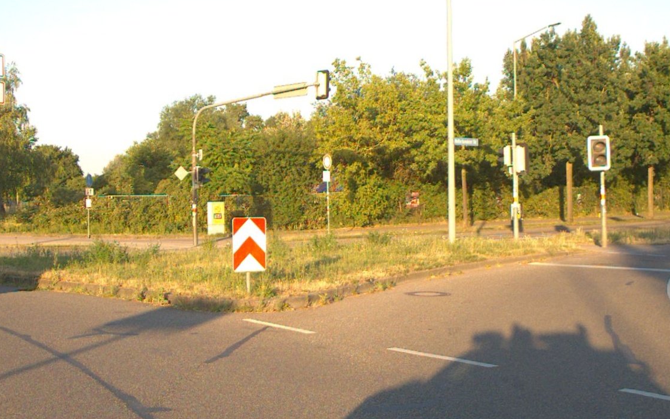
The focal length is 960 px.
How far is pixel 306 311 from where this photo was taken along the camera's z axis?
1340 cm

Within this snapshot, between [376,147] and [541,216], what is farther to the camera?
[541,216]

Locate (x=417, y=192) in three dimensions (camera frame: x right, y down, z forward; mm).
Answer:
(4624, -920, 54565)

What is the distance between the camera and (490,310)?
1354 centimetres

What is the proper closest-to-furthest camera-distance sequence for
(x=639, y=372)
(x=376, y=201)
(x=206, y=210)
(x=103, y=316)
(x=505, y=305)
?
(x=639, y=372) → (x=103, y=316) → (x=505, y=305) → (x=206, y=210) → (x=376, y=201)

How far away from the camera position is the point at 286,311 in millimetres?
13559

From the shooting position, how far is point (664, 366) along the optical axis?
9.08 metres

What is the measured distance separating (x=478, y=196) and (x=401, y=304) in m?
44.7

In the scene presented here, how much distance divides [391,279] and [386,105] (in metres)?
31.8

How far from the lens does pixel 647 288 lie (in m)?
16.8

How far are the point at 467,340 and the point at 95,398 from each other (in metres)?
4.69

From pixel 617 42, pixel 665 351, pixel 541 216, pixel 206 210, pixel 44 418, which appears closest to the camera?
pixel 44 418

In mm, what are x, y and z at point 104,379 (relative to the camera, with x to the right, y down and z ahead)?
(-1994, 1402, 8240)

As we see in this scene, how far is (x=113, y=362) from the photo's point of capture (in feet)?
30.0

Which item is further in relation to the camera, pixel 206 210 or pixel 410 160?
pixel 410 160

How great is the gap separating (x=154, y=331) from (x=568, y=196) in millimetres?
47795

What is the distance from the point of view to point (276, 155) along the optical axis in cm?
4812

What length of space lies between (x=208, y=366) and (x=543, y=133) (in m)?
48.2

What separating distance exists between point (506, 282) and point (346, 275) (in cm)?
316

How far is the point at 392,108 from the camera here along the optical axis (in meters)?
49.0

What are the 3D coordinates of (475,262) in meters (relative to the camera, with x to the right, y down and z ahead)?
(3.08, 1.12, 21.54)

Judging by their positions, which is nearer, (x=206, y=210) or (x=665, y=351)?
(x=665, y=351)

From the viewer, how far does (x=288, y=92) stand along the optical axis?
35.3 metres
